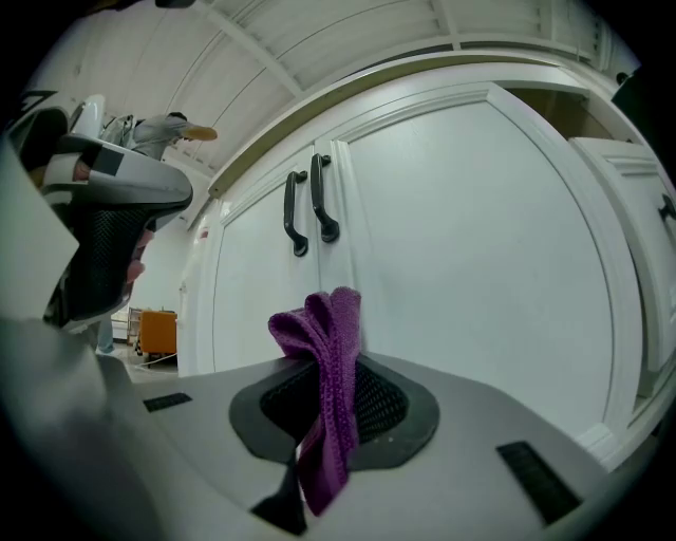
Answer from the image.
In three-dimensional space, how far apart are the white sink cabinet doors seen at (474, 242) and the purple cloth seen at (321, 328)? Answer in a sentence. It comes to 11.9 cm.
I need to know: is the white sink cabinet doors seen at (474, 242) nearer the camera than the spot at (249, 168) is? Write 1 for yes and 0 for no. 1
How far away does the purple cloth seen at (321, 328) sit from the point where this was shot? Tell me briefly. 9.2 cm.
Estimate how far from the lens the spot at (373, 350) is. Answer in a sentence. It's about 10.7 cm away.
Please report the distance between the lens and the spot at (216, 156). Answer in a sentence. It's 186.4 cm away.
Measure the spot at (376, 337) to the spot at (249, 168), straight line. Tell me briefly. Estimated: 42.3 cm.
